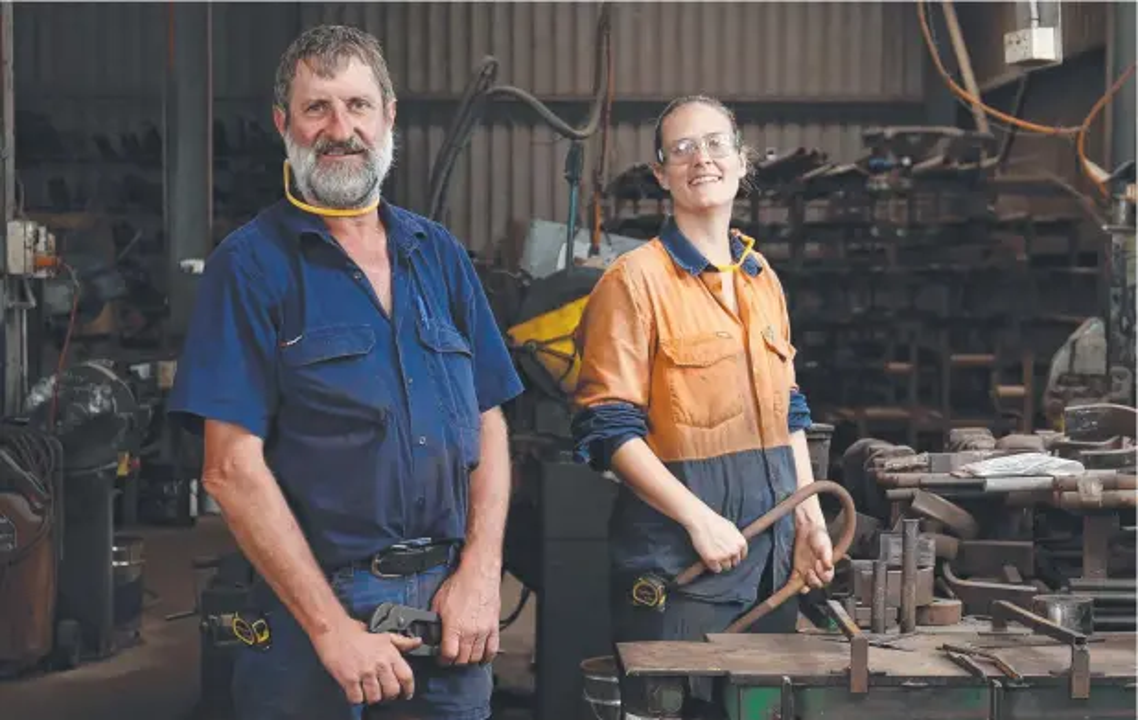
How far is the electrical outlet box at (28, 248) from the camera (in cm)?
442.2
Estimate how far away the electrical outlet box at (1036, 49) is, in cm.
337.9
